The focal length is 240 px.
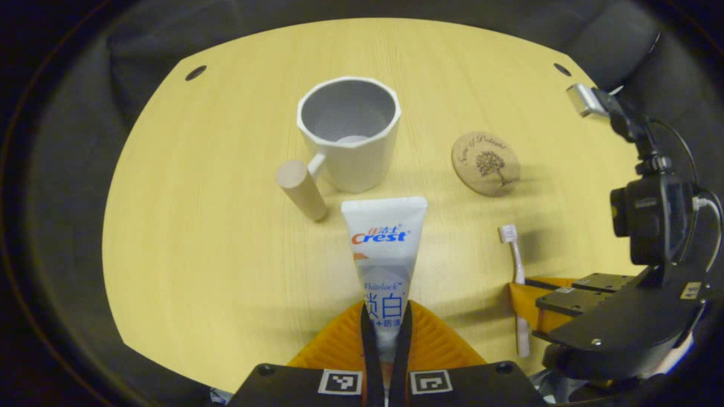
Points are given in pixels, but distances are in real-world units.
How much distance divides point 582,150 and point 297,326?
56.7 cm

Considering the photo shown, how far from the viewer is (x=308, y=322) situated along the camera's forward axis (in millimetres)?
237

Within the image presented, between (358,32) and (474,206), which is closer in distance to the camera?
(474,206)

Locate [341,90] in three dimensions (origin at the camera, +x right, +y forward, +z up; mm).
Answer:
(-23, 214, 129)

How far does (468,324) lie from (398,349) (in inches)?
7.59

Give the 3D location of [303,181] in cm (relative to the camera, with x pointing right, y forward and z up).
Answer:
(-4.4, 17.3, 1.9)

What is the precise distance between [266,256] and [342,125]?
201 millimetres

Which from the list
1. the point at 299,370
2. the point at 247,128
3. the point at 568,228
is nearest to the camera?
the point at 299,370

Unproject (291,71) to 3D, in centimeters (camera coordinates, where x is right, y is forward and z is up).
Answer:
(-14.0, 36.8, 28.0)

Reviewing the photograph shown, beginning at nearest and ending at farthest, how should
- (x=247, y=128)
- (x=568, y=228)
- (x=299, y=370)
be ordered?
1. (x=299, y=370)
2. (x=568, y=228)
3. (x=247, y=128)

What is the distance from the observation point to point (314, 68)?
36.7 cm

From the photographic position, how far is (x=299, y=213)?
11.05 inches

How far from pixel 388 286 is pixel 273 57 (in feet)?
1.741

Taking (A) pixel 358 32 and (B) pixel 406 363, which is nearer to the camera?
(B) pixel 406 363

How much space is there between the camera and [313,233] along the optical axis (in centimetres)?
27.3

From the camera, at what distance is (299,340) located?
23.0cm

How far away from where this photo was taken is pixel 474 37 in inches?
15.70

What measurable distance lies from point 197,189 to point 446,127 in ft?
1.272

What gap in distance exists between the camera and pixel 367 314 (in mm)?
122

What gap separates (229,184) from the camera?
0.978 feet

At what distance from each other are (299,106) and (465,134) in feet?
0.771

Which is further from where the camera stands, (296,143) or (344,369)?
(296,143)

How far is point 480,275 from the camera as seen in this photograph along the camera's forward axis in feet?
0.805
